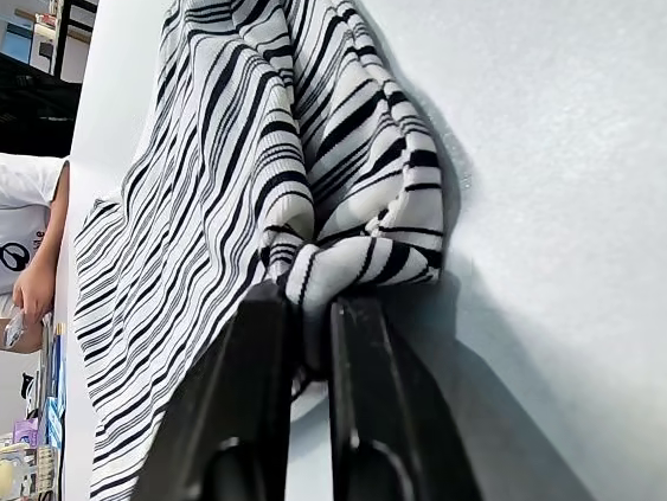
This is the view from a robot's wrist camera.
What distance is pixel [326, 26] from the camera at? 0.124 m.
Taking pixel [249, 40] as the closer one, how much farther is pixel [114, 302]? 0.126 m.
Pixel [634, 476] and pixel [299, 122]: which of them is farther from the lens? Pixel [299, 122].
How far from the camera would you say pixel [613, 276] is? 0.067 m.
